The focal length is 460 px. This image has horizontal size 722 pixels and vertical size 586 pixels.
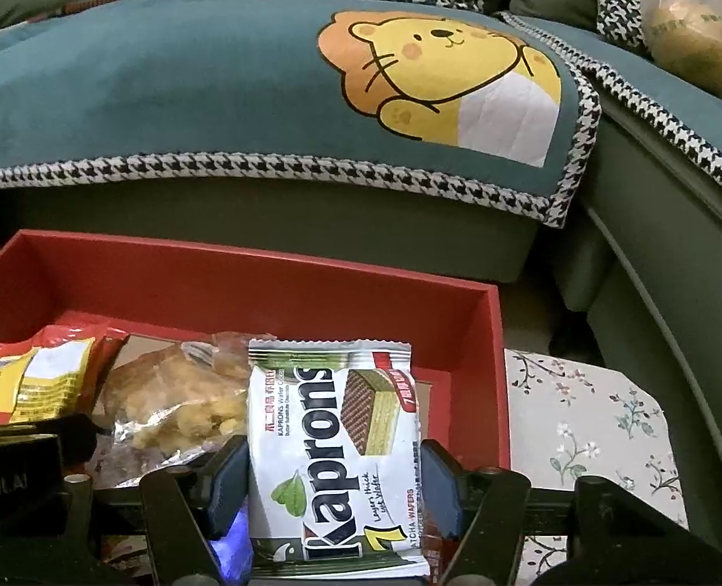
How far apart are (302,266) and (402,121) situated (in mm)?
235

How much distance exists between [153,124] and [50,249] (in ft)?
0.67

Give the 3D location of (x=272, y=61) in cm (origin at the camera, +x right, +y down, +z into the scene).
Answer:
(-7.4, -20.6, 37.3)

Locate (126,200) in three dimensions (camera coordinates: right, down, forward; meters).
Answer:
(-0.244, -0.102, 0.443)

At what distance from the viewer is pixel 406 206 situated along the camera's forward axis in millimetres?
466

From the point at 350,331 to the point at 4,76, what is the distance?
1.562 ft

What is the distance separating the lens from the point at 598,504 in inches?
2.87

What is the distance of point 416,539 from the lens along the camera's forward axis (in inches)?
4.72

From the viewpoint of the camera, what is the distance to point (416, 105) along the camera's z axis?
39.1cm

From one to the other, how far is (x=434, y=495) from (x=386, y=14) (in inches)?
17.23

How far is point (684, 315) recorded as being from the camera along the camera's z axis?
30.6 centimetres

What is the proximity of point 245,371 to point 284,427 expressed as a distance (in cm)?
6.1

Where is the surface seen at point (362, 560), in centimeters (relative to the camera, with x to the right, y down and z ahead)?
(0.1, 7.2, 11.3)

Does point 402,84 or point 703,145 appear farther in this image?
point 402,84

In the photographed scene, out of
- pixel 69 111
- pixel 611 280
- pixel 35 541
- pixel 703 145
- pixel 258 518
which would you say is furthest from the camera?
pixel 611 280

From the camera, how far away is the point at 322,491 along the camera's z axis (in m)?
0.12

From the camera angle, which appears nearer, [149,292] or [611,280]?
[149,292]

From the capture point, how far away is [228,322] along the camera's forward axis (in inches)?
10.11

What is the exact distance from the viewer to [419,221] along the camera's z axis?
47.9 cm

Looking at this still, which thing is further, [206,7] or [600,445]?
[206,7]

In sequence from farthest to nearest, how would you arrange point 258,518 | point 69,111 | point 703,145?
point 69,111, point 703,145, point 258,518

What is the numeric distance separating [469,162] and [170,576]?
0.42 metres

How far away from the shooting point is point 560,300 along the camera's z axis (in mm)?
602
